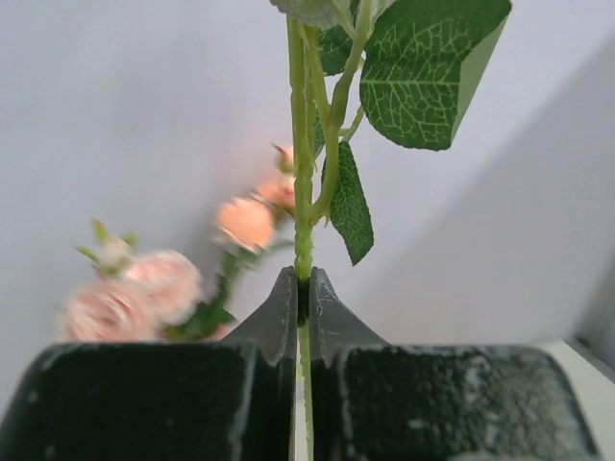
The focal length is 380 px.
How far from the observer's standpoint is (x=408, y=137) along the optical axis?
0.307 feet

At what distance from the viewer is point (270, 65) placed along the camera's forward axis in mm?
426

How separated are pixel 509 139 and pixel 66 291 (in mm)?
670

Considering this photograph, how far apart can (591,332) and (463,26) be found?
1.040 metres

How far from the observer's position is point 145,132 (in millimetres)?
422

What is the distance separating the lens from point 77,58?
0.372 meters

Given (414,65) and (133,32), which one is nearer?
(414,65)

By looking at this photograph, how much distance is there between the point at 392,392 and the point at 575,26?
26.18 inches

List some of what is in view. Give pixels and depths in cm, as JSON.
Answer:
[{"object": "held stem", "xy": [304, 192], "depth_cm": 12.2}]

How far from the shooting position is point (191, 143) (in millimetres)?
442

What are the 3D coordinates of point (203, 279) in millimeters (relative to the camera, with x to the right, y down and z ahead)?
(-152, 64, 531)

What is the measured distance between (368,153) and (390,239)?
6.04 inches

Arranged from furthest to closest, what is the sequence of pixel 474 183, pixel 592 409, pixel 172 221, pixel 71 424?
pixel 592 409
pixel 474 183
pixel 172 221
pixel 71 424

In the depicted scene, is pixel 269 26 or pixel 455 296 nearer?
pixel 269 26

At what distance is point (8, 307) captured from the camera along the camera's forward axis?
0.479 metres

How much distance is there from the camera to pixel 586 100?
0.577 m

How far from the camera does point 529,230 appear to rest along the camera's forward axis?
26.74 inches

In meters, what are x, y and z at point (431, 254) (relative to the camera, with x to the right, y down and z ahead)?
(0.206, 0.035, 0.637)
